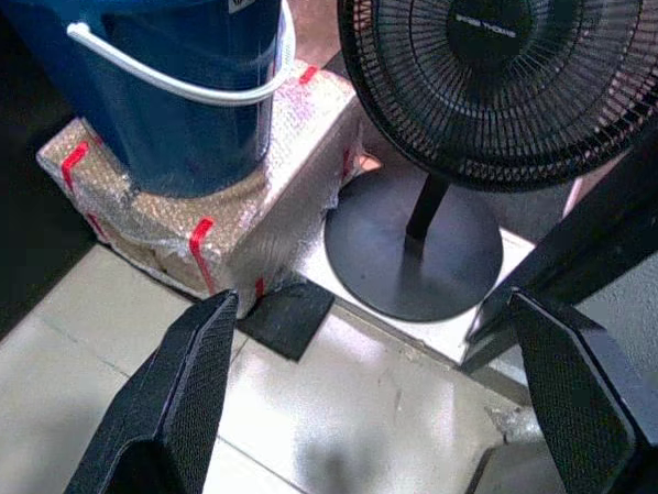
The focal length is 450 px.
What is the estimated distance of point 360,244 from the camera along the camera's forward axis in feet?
2.67

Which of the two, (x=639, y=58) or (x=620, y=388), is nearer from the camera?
(x=620, y=388)

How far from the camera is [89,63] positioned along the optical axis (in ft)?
1.23

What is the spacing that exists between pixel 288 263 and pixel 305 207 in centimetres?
10.7

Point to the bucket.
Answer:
[173,84]

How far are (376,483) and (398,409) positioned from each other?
0.388ft

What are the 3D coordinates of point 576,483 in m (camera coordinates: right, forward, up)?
(0.045, 0.082, -0.043)

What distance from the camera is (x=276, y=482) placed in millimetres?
687

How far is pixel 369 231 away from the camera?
32.67 inches

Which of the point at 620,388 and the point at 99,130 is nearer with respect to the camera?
the point at 620,388

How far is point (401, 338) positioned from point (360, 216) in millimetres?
235

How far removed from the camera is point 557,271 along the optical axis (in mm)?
509

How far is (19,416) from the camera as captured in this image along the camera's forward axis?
0.70 metres

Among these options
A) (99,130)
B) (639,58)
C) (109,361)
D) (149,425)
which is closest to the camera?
(149,425)

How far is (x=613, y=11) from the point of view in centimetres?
37.1

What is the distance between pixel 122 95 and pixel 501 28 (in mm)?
356

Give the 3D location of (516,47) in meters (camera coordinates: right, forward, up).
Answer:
(0.175, 0.417, 0.186)

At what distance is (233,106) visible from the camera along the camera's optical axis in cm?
47.6
